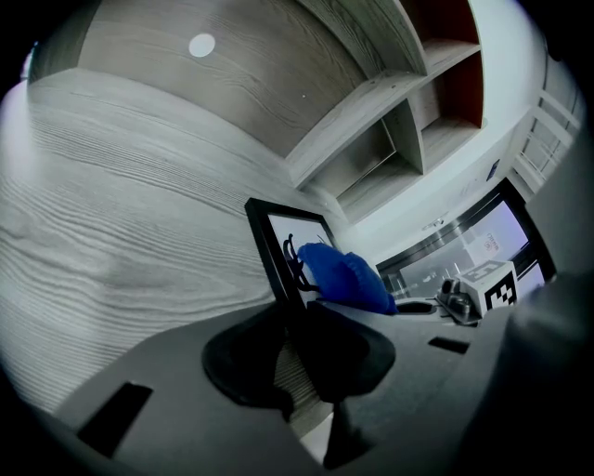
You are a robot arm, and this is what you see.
**Depth check: is the spot at [186, 292] in front of the spot at [319, 125] from the camera's point of view?**
yep

**How much distance separates the camera from the spot at [344, 111]? Reply in plain English.**
Seen from the camera, the spot at [344, 111] lies at a depth of 22 cm.

**Let me know the depth of the spot at [212, 192]. Reply in plain English.**
The camera sees the spot at [212, 192] at a depth of 12 cm.

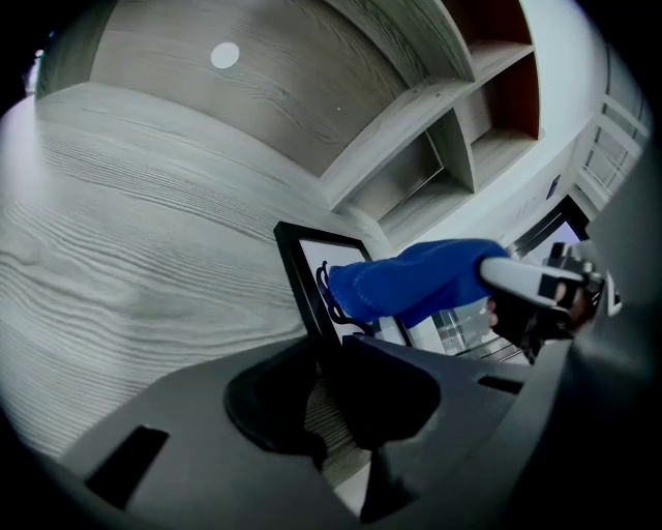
**Depth check: is the spot at [197, 257] in front of the spot at [340, 308] from the camera's point of view?**
yep

**How much distance separates the camera from the spot at [206, 170]? Reply in plain English.**
Seen from the camera, the spot at [206, 170] lies at a depth of 12 cm.

**Let me know the depth of the spot at [396, 157]. Reply in plain English.**
The camera sees the spot at [396, 157] at a depth of 33 cm.

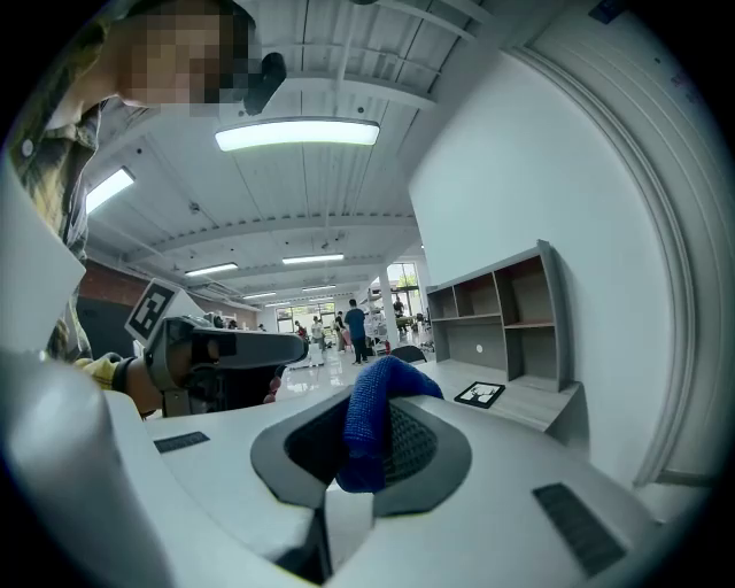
**Depth check: is the spot at [315, 216] in front of the spot at [396, 172] from the camera's point of view?**
nope

**How much distance separates the camera from the spot at [366, 378]? Reply in plain English.**
Seen from the camera, the spot at [366, 378] lies at a depth of 9 cm.

**Let me know the depth of the spot at [402, 206]. Reply in plain English.**
The camera sees the spot at [402, 206] at a depth of 270 cm.

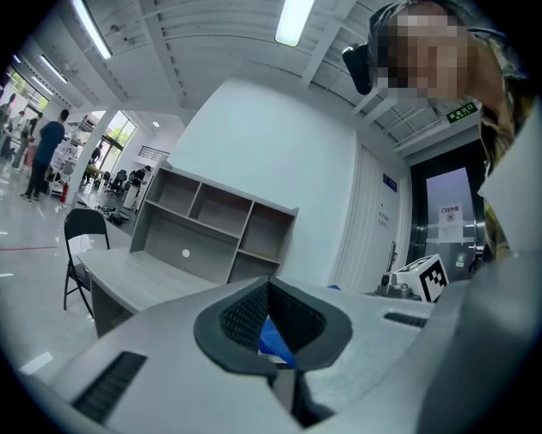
**How much distance separates the camera from the spot at [298, 198]? Reply in plain English.**
Seen from the camera, the spot at [298, 198] lies at a depth of 90 cm.

**Let me know the depth of the spot at [214, 171]. Reply in plain English.**
The camera sees the spot at [214, 171] at a depth of 80 cm.

